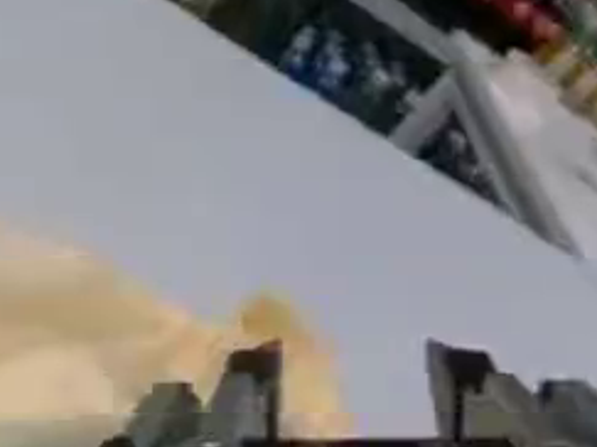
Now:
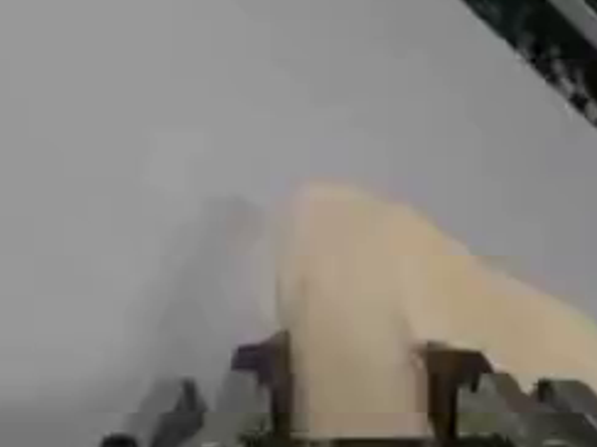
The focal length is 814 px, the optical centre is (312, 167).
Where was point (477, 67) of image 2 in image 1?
[113, 28]
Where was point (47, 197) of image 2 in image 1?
out of view
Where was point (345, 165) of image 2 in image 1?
out of view
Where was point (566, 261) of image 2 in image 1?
[177, 201]
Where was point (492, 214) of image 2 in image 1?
[61, 159]
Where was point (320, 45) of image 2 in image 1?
out of view
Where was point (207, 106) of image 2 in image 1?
out of view
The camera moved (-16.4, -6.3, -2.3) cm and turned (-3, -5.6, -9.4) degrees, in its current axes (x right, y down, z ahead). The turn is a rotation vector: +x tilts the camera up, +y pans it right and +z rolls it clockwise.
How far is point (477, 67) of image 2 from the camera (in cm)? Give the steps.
Match in image 1: (113, 28)
Lens distortion: small
Without the rotation = (113, 28) rotated by (3, 5.6, 9.4) degrees = (222, -37)
Parallax in x = 222 - 477 = -255 px
Pixels from centre = 222 - 312 = -90 px
Depth = (focal length * move right - pixels from centre * move ahead) / parallax = (814 * (-16.4) - (-90) * (-2.3)) / (-255) = (-13349.6 - 207) / (-255) = -13556.6 / (-255) = 53.2 cm
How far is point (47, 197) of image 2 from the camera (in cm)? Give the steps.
Match in image 1: out of view, so can't triangulate
Depth ≈ 20.8 cm
